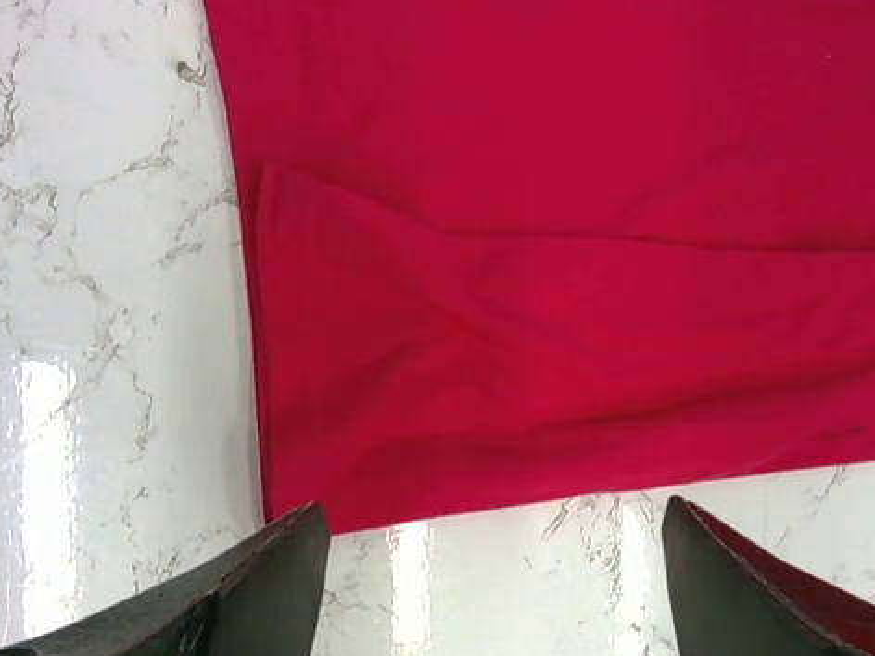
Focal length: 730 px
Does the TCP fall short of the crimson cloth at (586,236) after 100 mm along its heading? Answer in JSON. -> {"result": true}
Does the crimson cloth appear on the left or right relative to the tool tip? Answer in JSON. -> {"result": "right"}
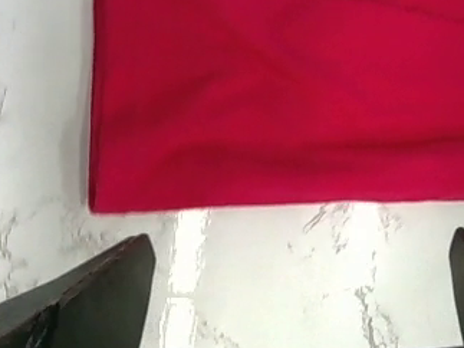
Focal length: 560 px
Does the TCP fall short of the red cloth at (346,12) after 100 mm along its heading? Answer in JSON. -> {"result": true}
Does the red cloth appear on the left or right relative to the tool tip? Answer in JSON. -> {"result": "right"}
